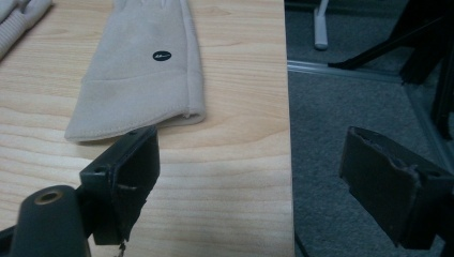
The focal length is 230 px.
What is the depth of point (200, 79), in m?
0.177
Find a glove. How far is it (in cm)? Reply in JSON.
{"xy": [142, 88], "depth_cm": 16.3}
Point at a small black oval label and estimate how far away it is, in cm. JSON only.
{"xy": [161, 56], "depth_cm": 18.5}
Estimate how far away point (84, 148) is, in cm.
14.6
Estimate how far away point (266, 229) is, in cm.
11.4
